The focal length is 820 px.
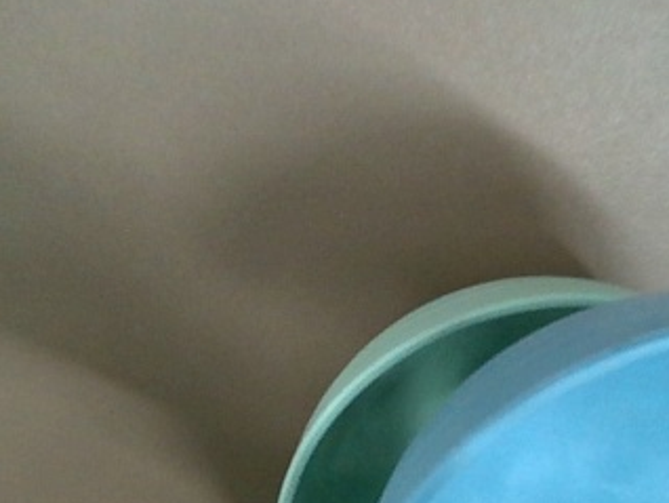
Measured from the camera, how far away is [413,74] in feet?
0.684

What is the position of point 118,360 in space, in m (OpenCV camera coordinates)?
(-0.060, 0.031, 0.232)

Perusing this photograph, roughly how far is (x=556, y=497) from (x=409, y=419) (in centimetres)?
5.5

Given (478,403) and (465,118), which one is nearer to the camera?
(478,403)

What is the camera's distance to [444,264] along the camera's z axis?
225mm

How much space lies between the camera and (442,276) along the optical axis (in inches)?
8.90

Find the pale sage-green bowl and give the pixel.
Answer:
(381,451)

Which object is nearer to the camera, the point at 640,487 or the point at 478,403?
the point at 478,403

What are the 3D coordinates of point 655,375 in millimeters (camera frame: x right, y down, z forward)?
(69, 26, 169)

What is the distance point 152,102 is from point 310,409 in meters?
0.095

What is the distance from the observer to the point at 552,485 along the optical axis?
0.181 metres

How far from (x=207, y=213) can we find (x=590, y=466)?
0.116 meters

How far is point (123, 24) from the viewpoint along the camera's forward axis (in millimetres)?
204

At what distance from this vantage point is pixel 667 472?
0.588 ft

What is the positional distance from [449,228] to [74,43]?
102 mm

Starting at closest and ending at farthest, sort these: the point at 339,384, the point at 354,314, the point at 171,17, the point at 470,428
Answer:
the point at 470,428, the point at 339,384, the point at 171,17, the point at 354,314

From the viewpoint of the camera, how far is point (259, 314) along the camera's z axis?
0.228m

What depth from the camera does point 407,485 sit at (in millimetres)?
131
